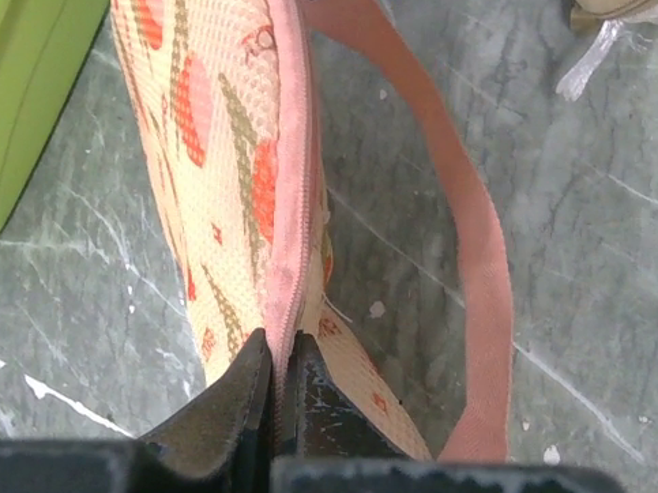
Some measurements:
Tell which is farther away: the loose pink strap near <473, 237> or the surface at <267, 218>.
the loose pink strap near <473, 237>
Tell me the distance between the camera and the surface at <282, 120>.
13.2 cm
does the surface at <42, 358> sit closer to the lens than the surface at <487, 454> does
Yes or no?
no
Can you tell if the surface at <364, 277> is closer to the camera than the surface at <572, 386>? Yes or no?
no
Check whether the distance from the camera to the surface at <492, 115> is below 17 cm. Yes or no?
no
